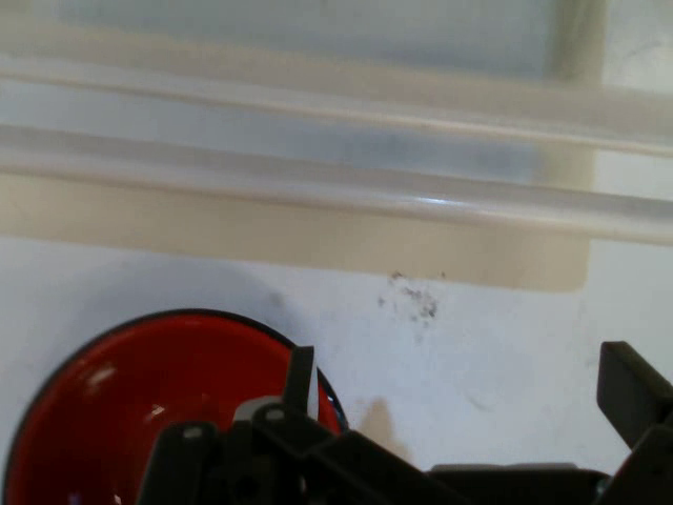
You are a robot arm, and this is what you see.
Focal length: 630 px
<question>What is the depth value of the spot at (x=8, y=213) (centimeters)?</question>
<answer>It's 37.1 cm away.</answer>
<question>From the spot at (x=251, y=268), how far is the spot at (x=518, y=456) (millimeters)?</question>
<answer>roughly 186 mm</answer>
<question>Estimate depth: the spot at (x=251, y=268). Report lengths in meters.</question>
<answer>0.375 m from the camera.</answer>
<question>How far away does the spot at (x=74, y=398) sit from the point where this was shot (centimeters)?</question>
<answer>30.5 cm.</answer>
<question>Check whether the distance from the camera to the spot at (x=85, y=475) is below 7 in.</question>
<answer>No.</answer>
